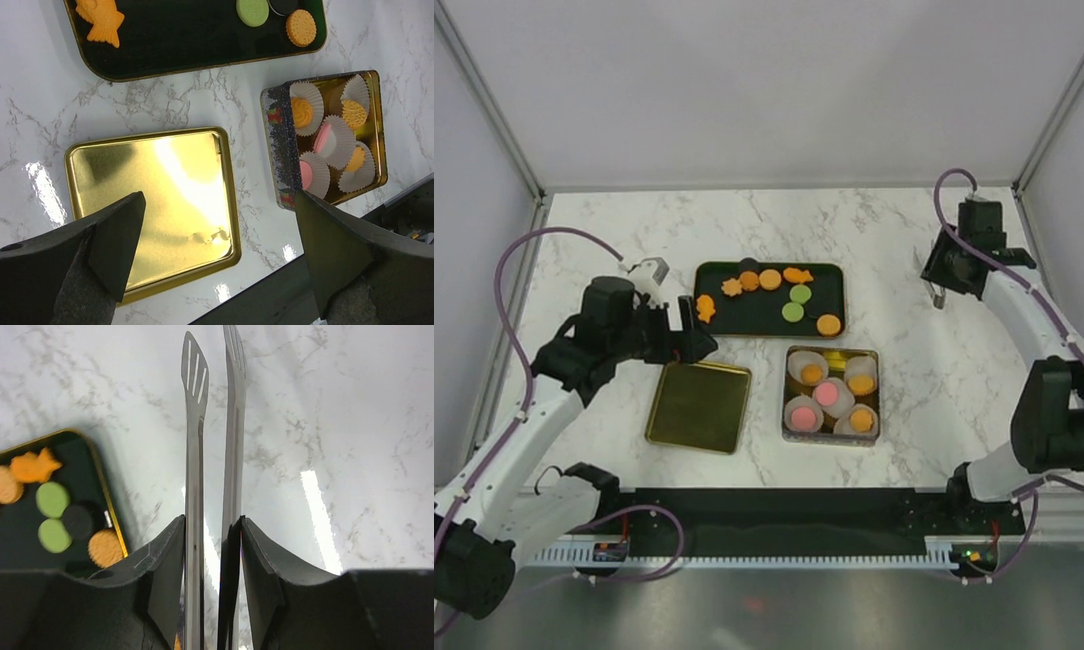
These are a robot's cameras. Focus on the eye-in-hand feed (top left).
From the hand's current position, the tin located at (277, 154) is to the right.
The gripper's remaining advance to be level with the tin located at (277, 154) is 148 mm.
